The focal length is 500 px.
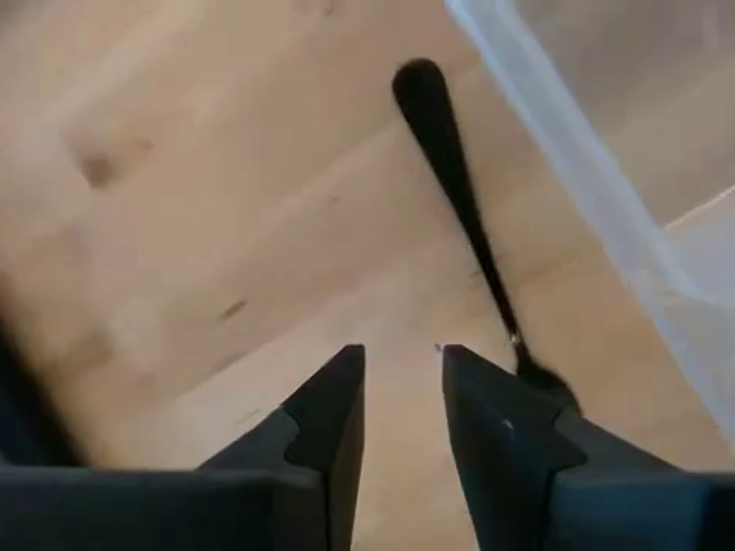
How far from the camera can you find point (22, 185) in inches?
8.20

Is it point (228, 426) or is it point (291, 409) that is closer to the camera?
point (291, 409)

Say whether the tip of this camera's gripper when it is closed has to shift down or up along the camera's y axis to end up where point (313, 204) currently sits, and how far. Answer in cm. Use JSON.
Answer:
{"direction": "up", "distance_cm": 4.6}

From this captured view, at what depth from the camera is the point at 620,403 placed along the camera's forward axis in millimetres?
172

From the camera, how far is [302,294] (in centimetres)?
19.0

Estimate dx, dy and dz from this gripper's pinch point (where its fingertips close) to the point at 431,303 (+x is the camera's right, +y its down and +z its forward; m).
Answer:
(0.014, -0.010, 0.072)

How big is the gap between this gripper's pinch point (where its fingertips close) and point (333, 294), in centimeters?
8.2

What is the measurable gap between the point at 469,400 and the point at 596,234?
0.106 metres

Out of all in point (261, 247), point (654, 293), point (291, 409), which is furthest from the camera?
point (261, 247)

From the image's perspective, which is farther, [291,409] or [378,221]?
[378,221]

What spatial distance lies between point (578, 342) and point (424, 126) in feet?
0.302

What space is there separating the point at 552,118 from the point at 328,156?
3.06 inches

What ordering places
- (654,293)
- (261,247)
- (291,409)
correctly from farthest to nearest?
(261,247) → (654,293) → (291,409)

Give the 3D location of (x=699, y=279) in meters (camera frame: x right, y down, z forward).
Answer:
(0.108, 0.001, 0.162)

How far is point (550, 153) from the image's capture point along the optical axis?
166 mm

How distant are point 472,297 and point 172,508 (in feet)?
0.501

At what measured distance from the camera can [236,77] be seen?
18.4cm

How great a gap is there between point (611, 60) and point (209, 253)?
0.158 meters

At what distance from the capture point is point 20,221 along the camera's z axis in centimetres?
21.0

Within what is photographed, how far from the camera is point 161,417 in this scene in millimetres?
209

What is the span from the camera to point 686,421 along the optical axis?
16.9cm

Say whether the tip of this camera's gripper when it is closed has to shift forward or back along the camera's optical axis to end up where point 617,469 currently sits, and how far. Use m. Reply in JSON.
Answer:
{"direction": "back", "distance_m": 0.052}

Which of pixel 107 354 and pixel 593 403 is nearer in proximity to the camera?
pixel 593 403

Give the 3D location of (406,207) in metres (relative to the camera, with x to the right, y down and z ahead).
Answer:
(0.014, -0.024, 0.178)

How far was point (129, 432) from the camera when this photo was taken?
212mm

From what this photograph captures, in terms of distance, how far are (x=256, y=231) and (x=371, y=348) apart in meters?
0.063

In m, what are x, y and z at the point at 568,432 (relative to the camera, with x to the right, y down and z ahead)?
(0.027, 0.021, 0.067)
